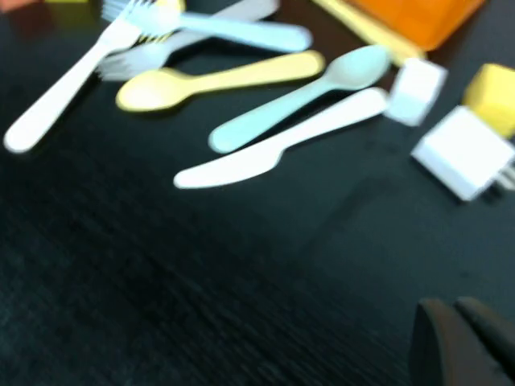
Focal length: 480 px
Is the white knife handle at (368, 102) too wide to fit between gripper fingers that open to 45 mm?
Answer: no
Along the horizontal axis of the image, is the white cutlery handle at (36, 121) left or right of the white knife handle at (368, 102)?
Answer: left
